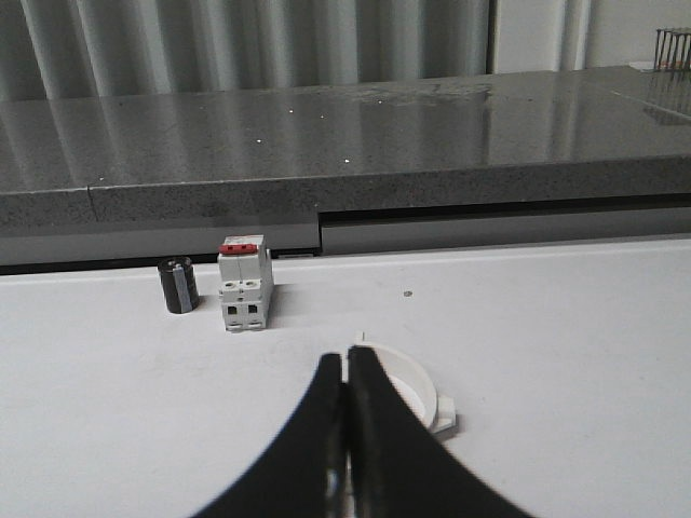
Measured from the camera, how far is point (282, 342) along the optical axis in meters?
0.44

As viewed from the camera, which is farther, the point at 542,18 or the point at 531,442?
the point at 542,18

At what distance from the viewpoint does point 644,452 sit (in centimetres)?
32.3

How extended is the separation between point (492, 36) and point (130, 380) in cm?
94.3

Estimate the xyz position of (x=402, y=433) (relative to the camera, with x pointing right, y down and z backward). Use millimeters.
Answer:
(9, 28, -80)

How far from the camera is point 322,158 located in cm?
59.1

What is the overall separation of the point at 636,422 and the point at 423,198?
278mm

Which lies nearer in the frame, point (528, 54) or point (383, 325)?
point (383, 325)

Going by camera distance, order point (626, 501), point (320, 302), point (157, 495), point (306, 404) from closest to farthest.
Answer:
point (306, 404)
point (626, 501)
point (157, 495)
point (320, 302)

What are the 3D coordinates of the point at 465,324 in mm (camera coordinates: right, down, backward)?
(105, 66, -453)

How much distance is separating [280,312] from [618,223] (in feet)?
1.22

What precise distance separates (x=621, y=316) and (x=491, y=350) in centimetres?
12.3

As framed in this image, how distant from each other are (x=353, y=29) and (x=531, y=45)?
35.5 centimetres

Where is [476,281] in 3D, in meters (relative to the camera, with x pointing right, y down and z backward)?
(0.130, 0.033, -0.514)

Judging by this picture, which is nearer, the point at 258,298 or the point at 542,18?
the point at 258,298

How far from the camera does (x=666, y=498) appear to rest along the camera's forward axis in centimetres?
29.3

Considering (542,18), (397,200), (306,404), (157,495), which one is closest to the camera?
(306,404)

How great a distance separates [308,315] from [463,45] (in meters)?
0.78

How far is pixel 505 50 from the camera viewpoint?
1.06 meters

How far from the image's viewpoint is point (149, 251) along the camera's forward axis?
1.905 feet

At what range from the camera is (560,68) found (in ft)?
3.53

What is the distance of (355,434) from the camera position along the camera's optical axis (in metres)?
0.09

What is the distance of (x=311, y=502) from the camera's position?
0.207 ft
